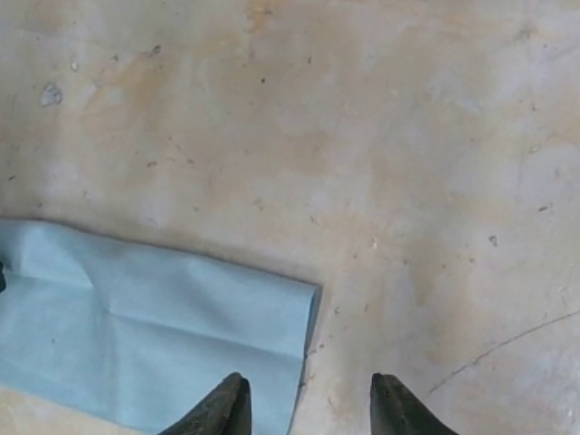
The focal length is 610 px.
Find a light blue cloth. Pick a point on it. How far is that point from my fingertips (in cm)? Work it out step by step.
Where the fingertips would meet: pixel (313, 385), depth ≈ 14.9 cm
Light blue cloth: pixel (121, 332), depth ≈ 21.7 cm
Forward = object depth − fingertip depth = 21.7 − 14.9 = 6.8 cm
Right of the fingertips ≈ -7.1 cm
Down from the fingertips ≈ -0.9 cm
Distance = √(forward² + right² + down²) = √(6.8² + (-7.1)² + (-0.9)²) = 9.9 cm
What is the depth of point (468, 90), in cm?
18.2
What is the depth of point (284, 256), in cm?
20.2
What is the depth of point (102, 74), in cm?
21.1
